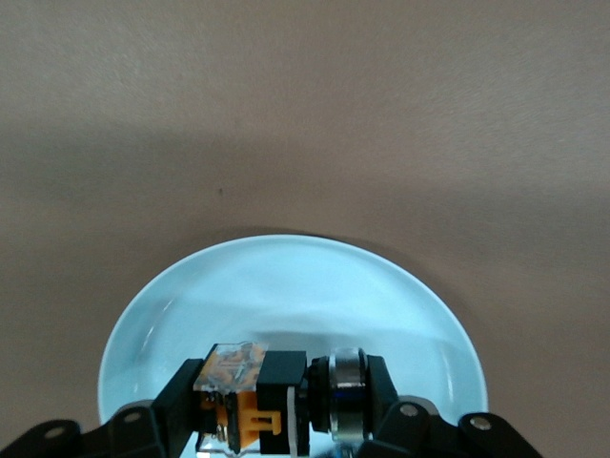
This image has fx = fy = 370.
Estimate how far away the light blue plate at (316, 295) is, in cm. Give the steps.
Physical size ≈ 15.7 cm
Edges: (115, 327), (463, 329)
Size in pixels = √((463 - 115)² + (329 - 327)²) = 348 px
Distance from the camera = focal length × physical size / size in pixels = 370 × 15.7 / 348 = 16.7 cm
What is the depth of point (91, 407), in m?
0.205
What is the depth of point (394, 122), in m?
0.159
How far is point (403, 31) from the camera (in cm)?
15.0
